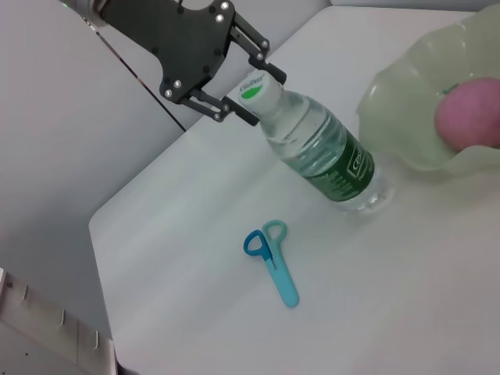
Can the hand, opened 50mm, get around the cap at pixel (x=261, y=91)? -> yes
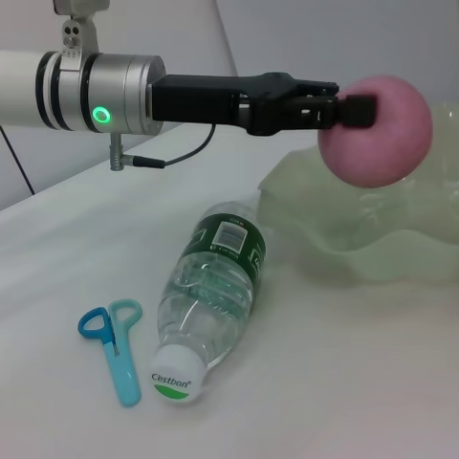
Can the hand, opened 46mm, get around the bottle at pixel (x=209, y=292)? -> no
